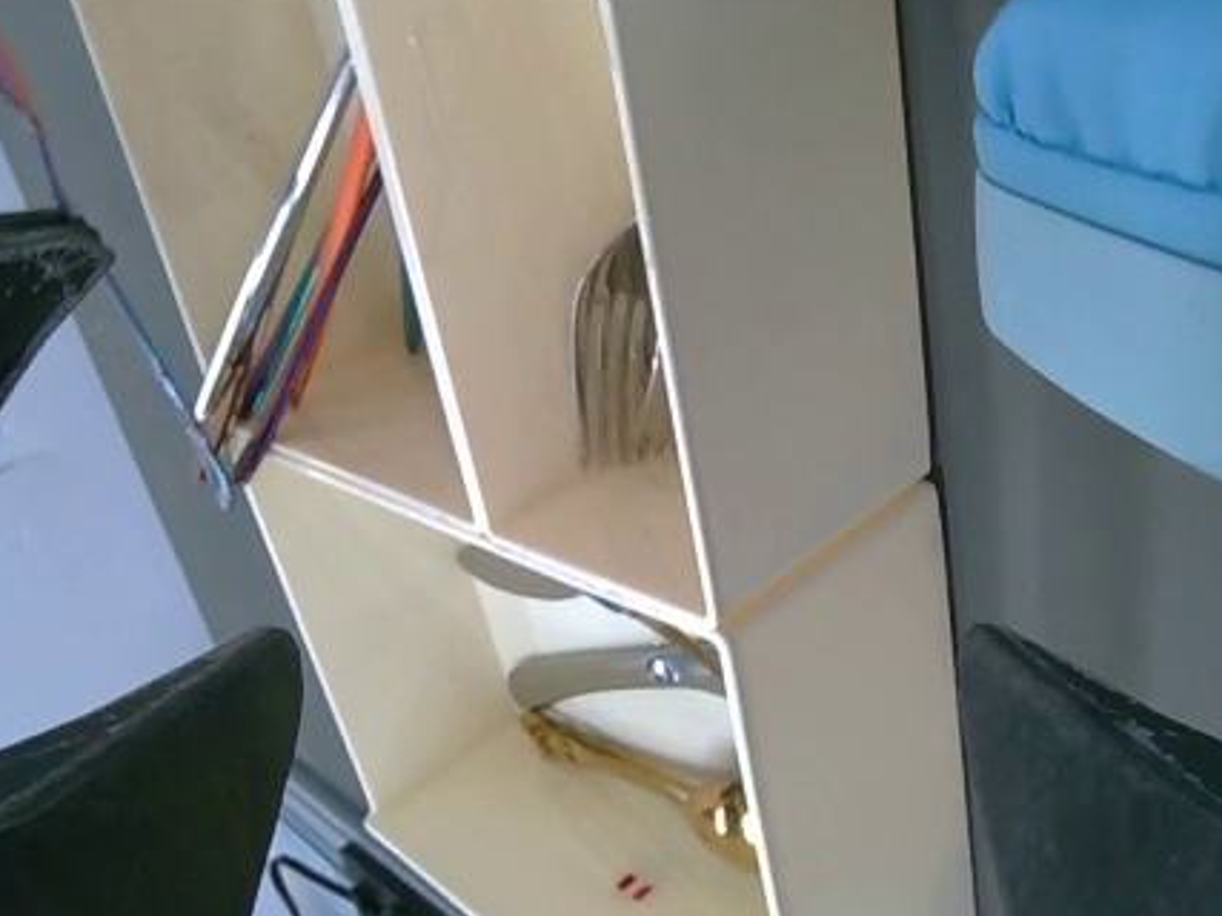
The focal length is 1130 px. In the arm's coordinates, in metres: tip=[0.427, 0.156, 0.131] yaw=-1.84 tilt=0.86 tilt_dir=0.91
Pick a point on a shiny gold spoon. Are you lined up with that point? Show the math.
Shiny gold spoon: pixel (722, 820)
Where the gripper would land, going straight down: (1062, 383)
Error right in the image ≈ -0.069 m
Error up in the image ≈ -0.174 m
Image right, in the arm's axes = (cos(yaw), sin(yaw)) = (cos(-1.84), sin(-1.84)) = (-0.266, -0.964)
Image up, in the arm's axes = (-sin(yaw), cos(yaw)) = (0.964, -0.266)
Move = error right · image right + error up · image up = -0.069 · (-0.266, -0.964) + (-0.174) · (0.964, -0.266) = (-0.149, 0.113) m
Goal = tip + move = (0.427, 0.156) + (-0.149, 0.113) = (0.278, 0.269) m
Distance to move = √((-0.149)² + 0.113²) = 0.187 m
Lined up (within 0.02 m)? 0.187 ≥ 0.02, so no
